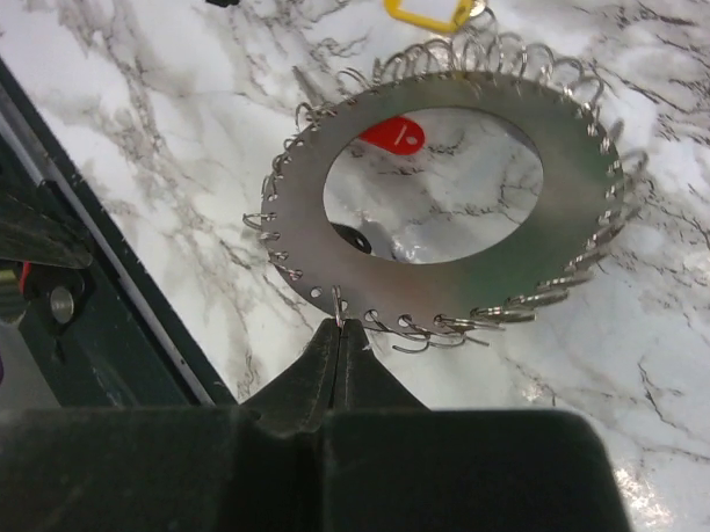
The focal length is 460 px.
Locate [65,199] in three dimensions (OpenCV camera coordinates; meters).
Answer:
(-0.241, -0.055, 0.379)

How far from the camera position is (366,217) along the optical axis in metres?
0.247

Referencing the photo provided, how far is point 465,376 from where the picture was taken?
0.742ft

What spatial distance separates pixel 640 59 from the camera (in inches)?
7.26

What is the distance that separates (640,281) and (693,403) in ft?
0.177

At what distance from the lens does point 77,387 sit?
14.77 inches

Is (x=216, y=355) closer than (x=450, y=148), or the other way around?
(x=450, y=148)

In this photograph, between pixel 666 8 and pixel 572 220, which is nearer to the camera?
pixel 572 220

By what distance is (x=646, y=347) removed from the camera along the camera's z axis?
18.9 centimetres

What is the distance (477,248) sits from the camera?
220 mm

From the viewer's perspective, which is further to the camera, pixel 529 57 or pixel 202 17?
pixel 202 17

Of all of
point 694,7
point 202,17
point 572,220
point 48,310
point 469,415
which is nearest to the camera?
point 469,415

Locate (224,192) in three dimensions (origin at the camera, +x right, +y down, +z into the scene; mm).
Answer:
(-84, -47, 293)

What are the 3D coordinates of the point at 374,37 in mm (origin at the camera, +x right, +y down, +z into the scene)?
(10, -120, 239)

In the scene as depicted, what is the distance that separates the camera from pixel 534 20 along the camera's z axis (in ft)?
0.664

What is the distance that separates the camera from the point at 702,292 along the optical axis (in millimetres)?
179

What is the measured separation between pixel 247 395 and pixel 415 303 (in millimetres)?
181

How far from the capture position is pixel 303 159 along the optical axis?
0.656 feet

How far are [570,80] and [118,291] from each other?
13.10 inches

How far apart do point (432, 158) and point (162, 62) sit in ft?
0.686

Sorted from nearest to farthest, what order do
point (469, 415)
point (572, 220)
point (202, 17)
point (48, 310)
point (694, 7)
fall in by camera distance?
point (469, 415) < point (572, 220) < point (694, 7) < point (202, 17) < point (48, 310)

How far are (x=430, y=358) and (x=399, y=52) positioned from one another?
15.7 cm

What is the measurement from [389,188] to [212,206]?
0.412ft
